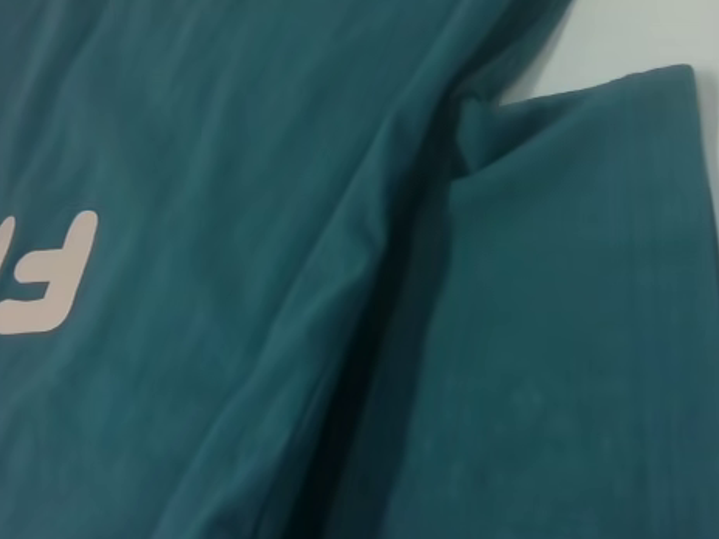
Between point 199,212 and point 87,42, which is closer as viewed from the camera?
point 199,212

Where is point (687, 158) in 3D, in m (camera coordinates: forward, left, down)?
(0.253, -0.089, -0.030)

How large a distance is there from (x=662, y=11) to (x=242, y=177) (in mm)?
144

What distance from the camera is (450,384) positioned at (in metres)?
0.248

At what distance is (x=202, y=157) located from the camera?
332 millimetres

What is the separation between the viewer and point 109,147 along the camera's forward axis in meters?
0.355

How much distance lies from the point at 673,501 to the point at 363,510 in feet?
0.253

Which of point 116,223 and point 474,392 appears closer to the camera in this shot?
point 474,392

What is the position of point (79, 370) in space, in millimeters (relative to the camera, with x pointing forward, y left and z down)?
(304, 88, 32)

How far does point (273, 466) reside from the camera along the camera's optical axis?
23.2cm

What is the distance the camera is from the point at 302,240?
294 millimetres

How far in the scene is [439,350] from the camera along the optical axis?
0.833ft

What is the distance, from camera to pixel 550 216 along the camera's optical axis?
0.856ft

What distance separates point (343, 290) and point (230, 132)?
0.102m

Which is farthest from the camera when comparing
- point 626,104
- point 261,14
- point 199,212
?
point 261,14

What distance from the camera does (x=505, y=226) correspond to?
26.5 centimetres

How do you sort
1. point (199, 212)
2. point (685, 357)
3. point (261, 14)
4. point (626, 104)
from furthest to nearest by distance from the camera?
1. point (261, 14)
2. point (199, 212)
3. point (626, 104)
4. point (685, 357)

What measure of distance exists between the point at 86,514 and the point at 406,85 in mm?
157

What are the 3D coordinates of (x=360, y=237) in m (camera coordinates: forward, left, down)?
(0.263, 0.000, -0.009)

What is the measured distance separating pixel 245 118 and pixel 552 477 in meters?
0.173

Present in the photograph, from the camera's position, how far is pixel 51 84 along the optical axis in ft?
1.276

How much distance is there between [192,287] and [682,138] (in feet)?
0.508

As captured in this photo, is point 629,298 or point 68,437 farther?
point 68,437
